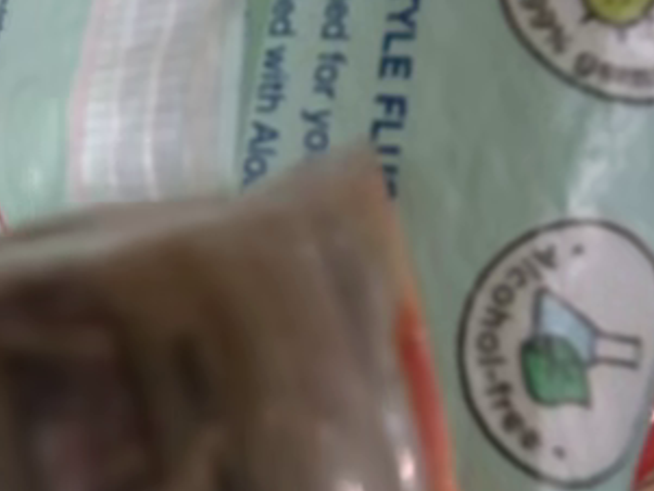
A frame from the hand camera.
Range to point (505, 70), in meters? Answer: Approx. 0.082 meters.
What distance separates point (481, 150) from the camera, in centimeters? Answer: Approx. 8.2 centimeters.
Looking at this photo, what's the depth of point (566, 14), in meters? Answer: Approx. 0.082 meters.
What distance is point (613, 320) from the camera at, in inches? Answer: Approx. 3.2 inches.
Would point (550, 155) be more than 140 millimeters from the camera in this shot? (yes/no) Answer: No.
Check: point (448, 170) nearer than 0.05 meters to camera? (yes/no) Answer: No.
